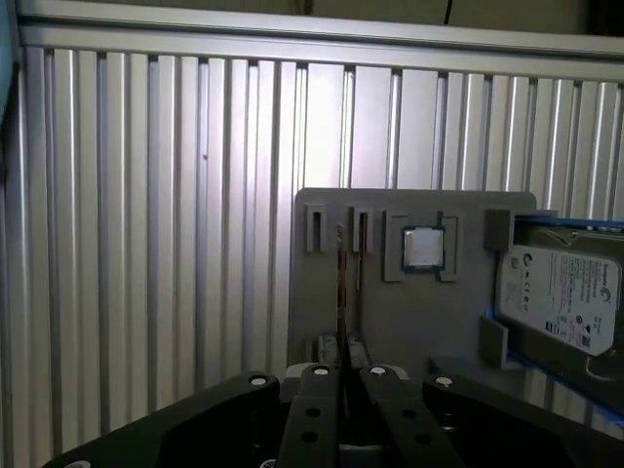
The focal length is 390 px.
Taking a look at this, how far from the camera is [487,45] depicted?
316 mm

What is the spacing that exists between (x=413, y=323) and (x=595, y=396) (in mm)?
132

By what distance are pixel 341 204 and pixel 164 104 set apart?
6.44 inches

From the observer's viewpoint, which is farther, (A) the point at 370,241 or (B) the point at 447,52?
(B) the point at 447,52

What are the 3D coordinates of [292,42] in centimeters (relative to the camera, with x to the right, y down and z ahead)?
(-1.6, -15.9, 30.9)

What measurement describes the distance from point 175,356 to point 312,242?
0.503ft

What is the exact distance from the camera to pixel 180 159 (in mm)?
311

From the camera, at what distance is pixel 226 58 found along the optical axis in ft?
1.01

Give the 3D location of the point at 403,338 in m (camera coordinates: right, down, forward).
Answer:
(0.077, 0.085, 0.327)

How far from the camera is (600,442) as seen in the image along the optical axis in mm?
82

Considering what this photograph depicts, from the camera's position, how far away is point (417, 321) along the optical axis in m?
0.33

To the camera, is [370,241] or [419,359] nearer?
[370,241]

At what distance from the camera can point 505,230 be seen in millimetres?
291

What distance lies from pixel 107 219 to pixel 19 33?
0.15 metres

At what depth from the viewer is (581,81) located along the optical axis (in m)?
0.33

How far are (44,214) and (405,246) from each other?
292mm

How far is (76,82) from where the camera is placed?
0.30 metres

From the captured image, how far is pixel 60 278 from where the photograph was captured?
31.3cm

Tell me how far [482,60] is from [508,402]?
0.999 ft

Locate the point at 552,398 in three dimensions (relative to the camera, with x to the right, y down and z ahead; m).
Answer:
(0.220, 0.147, 0.350)
